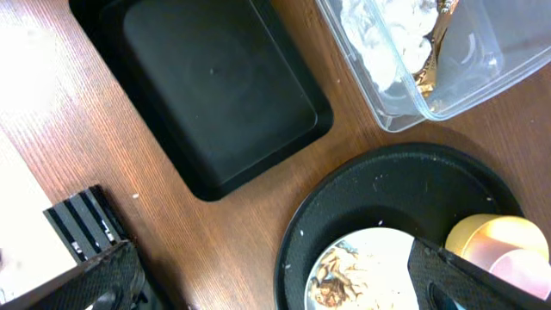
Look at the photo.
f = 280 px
Relative to my fingertips, how far to the side is the black tray located at (216, 96)?
[A] 7.3 centimeters to the right [B] 7.3 centimeters to the left
Answer:
B
how far till the fingertips are even with the black tray located at (216, 96)
[A] 13.1 centimeters [B] 26.8 centimeters
Answer:
B
